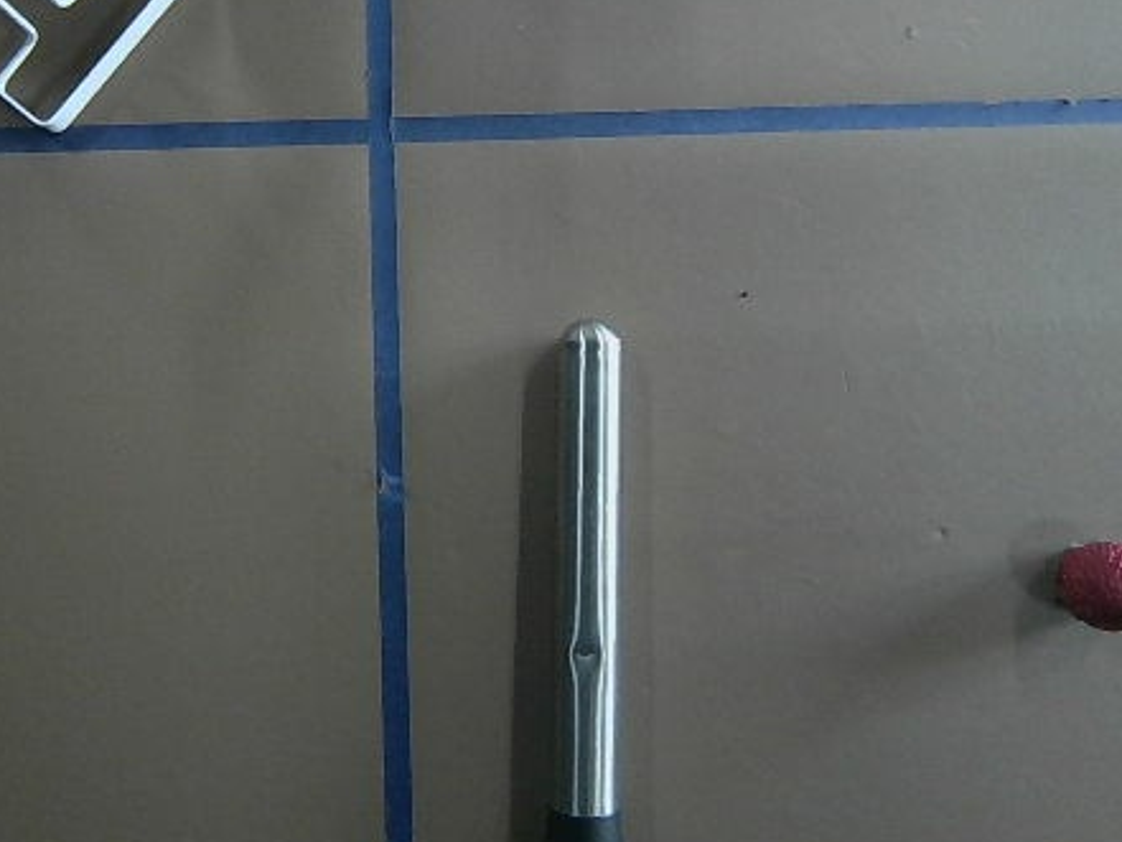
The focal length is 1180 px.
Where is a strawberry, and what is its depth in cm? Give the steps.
Pixel: (1105, 586)
Opposite edges: (1105, 543), (1105, 632)
Apparent size = 632 - 543 = 89 px
Actual size: about 3.1 cm
Depth = focal length * actual size / apparent size = 1180 * 3.1 / 89 = 41.1 cm
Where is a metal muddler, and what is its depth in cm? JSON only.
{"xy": [586, 601], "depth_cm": 41.9}
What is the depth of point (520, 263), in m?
0.447
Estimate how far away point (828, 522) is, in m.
0.441
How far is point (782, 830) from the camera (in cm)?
43.2
